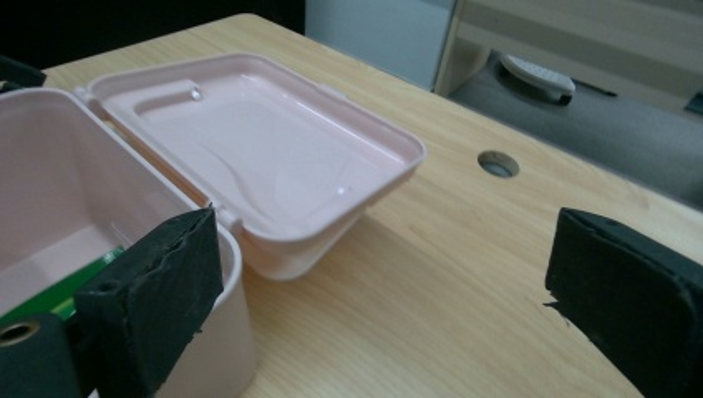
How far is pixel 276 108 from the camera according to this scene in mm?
326

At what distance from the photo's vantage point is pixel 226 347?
17.8 cm

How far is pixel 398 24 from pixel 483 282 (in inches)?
53.12

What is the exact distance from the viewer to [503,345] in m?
0.28

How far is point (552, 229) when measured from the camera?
0.36 meters

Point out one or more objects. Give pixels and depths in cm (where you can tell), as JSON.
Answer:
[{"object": "packet", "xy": [73, 287]}, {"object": "box wall", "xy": [52, 189], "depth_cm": 28.1}]

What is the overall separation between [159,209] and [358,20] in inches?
59.68

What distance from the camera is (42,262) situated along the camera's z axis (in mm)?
289

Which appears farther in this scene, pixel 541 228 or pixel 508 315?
pixel 541 228

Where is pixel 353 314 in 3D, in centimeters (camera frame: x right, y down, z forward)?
(0.2, 9.1, 28.4)

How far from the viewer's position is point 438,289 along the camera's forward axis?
304mm

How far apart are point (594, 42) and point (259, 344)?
1.29 metres

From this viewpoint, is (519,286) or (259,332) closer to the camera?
(259,332)

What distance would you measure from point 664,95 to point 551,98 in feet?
2.04

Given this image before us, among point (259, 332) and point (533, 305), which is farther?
point (533, 305)

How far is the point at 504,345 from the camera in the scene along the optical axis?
27.5 centimetres

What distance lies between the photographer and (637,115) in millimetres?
1609

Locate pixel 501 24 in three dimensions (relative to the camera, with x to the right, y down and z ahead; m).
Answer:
(0.510, -0.591, 1.212)
